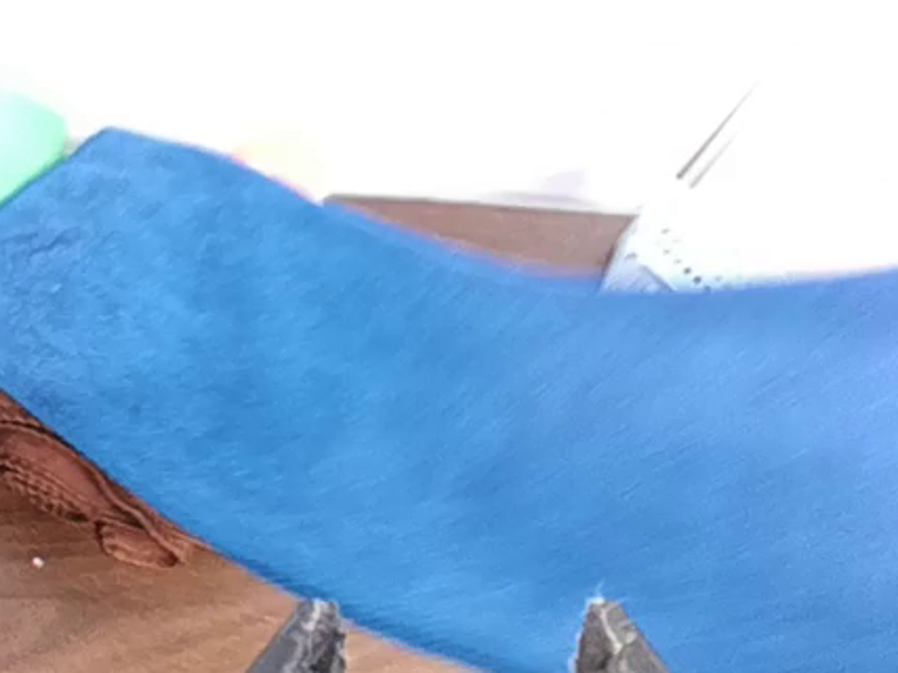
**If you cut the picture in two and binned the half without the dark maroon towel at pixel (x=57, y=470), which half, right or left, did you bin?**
Right

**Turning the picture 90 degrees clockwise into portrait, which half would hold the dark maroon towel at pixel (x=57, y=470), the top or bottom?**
Top

